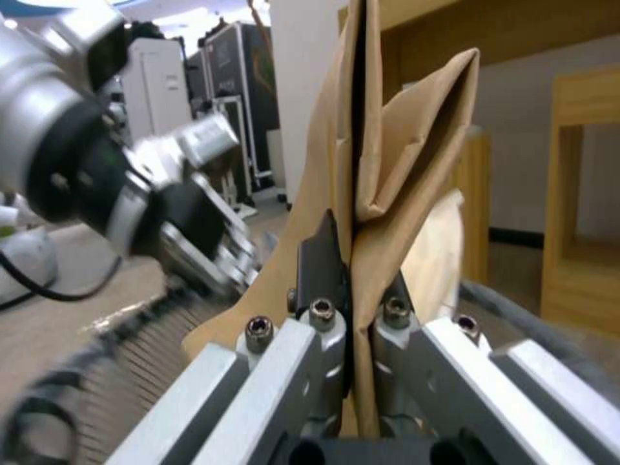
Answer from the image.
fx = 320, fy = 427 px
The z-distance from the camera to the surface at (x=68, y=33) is 23.6 centimetres.
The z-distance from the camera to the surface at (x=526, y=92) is 123.2 centimetres.
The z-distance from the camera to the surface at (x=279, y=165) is 286.4 centimetres.
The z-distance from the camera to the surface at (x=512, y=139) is 129.7 centimetres.
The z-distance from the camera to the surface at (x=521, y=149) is 127.9 centimetres.
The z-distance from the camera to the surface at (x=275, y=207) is 266.1 centimetres.
